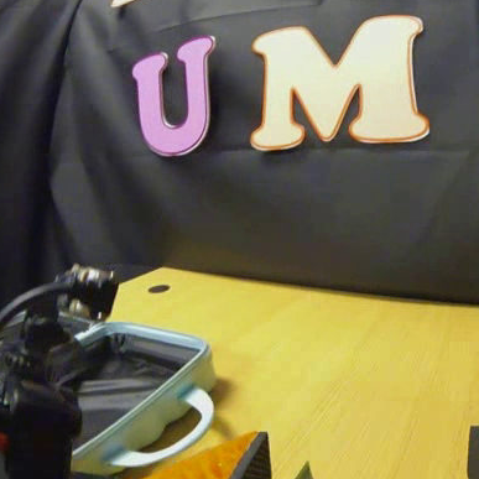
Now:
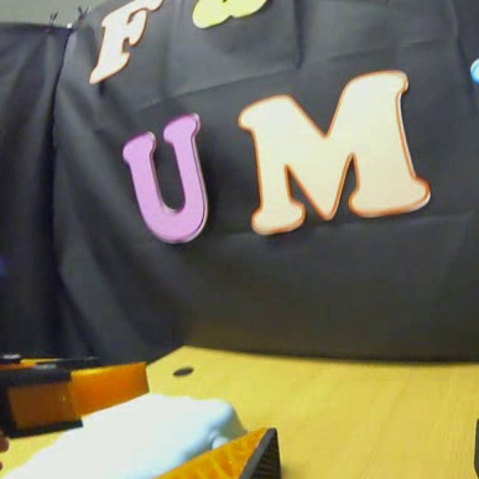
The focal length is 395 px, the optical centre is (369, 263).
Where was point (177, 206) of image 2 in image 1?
[178, 120]
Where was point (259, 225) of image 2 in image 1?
[257, 142]
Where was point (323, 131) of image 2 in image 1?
[334, 61]
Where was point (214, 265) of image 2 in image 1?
[205, 181]
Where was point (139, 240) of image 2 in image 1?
[133, 154]
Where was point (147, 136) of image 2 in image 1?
[160, 55]
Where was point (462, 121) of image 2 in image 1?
[470, 68]
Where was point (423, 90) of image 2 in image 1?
[437, 36]
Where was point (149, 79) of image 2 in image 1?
[170, 4]
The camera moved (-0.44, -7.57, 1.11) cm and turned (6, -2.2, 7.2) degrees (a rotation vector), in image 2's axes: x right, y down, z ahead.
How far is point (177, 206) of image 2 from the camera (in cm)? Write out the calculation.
Match in image 1: (178, 120)
Lens distortion: too large to triangulate
Depth ≈ 82.2 cm
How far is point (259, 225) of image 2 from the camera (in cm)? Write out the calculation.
Match in image 1: (257, 142)
Lens distortion: too large to triangulate
Depth ≈ 78.6 cm
